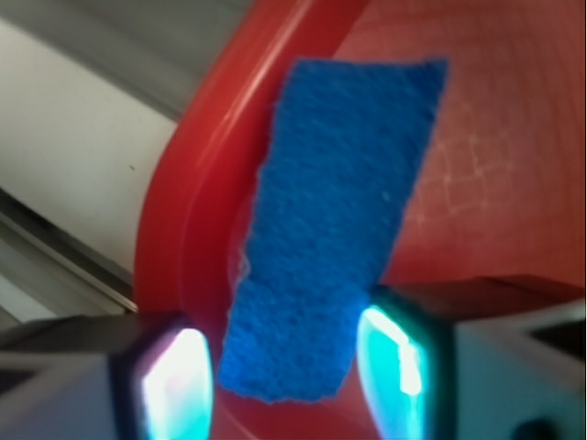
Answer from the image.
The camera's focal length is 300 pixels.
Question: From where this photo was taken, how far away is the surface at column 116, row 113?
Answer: Around 0.078 metres.

